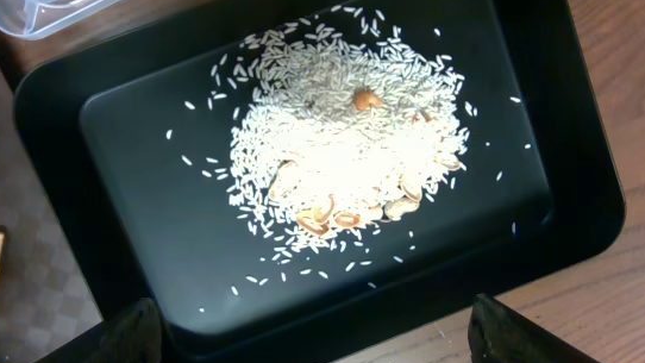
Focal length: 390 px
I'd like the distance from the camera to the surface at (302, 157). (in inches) 9 inches.
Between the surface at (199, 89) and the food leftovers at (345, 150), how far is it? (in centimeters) 9 centimeters.
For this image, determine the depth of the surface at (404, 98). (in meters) 0.23 meters.
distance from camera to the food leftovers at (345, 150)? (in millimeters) 225 millimeters.
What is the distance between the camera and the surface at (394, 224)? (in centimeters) 23 centimeters.
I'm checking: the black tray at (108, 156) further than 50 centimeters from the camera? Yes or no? No.
